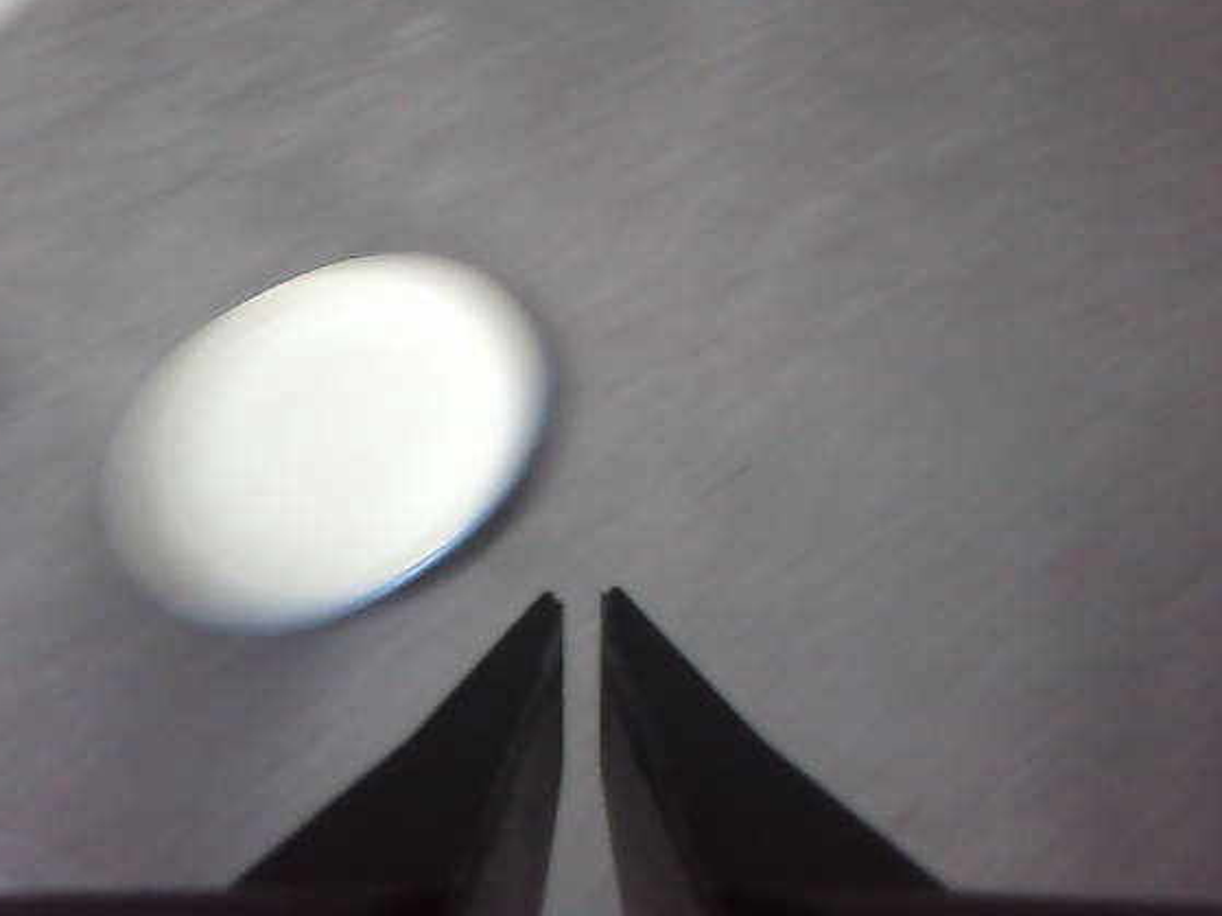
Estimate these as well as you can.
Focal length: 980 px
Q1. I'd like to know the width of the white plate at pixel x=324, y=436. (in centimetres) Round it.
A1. The estimated width of the white plate at pixel x=324, y=436 is 25 cm.

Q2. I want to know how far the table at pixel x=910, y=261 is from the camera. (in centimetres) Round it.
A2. From the viewpoint of this photo, the table at pixel x=910, y=261 is 54 cm away.

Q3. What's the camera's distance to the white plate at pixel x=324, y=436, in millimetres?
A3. The white plate at pixel x=324, y=436 lies at roughly 531 mm from the camera.

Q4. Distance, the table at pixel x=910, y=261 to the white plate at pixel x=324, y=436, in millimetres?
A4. A straight line from the table at pixel x=910, y=261 to the white plate at pixel x=324, y=436 would be 334 mm long.

